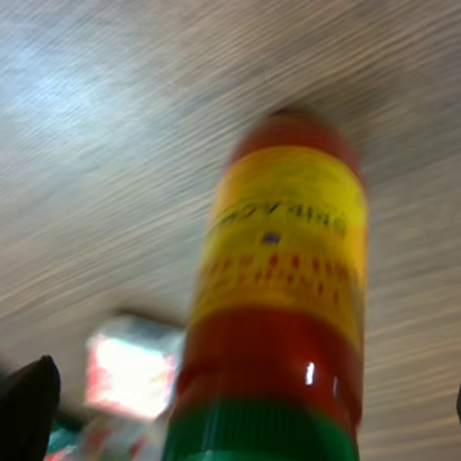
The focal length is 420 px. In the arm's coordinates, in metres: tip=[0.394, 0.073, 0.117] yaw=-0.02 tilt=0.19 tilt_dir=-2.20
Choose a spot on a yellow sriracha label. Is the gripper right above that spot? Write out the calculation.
Yellow sriracha label: at (283, 251)
Where the gripper would land: (258, 375)
Gap right in the image ≈ 0.004 m
Gap up in the image ≈ 0.008 m
Image right, in the arm's axes = (cos(yaw), sin(yaw)) = (cos(-0.02), sin(-0.02)) = (1.000, -0.020)
Image up, in the arm's axes = (-sin(yaw), cos(yaw)) = (0.020, 1.000)
Move = gap right × image right + gap up × image up = 0.004 × (1.000, -0.020) + 0.008 × (0.020, 1.000) = (0.004, 0.008) m
Target = tip + move = (0.394, 0.073) + (0.004, 0.008) = (0.398, 0.081) m
Length of the move = √(0.004² + 0.008²) = 0.009 m
Lined up (within 0.02 m)? 0.009 < 0.02, so yes
